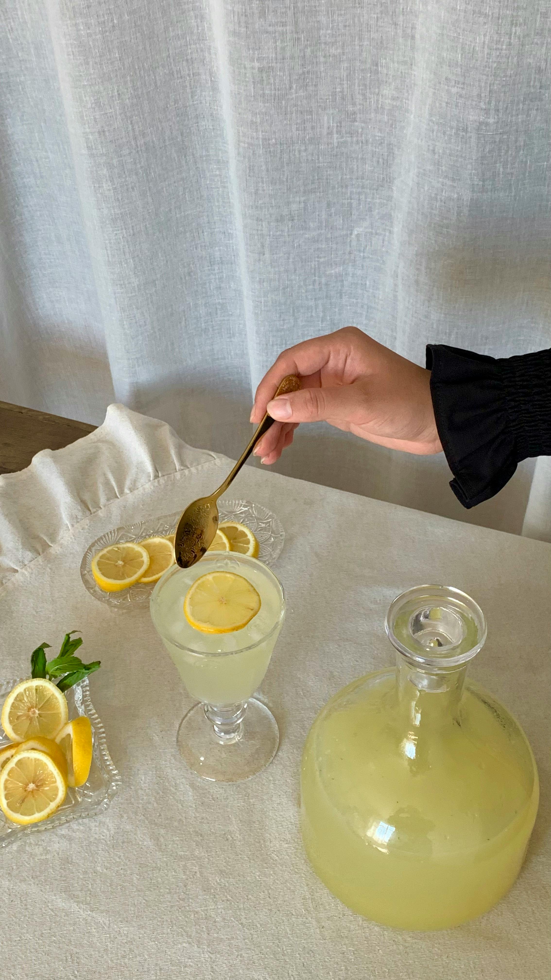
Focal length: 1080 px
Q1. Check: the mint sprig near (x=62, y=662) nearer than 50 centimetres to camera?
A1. No.

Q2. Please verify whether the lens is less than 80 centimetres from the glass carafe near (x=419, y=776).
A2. Yes.

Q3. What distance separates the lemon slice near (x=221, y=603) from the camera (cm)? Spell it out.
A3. Seventy-one centimetres.

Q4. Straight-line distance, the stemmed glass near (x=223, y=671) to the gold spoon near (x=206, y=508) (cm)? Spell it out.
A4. Eighteen centimetres.

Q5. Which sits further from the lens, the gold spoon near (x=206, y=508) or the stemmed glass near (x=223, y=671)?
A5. The gold spoon.

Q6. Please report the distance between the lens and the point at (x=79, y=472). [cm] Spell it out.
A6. One hundred centimetres.

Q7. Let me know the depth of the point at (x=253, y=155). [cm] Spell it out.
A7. One hundred two centimetres.

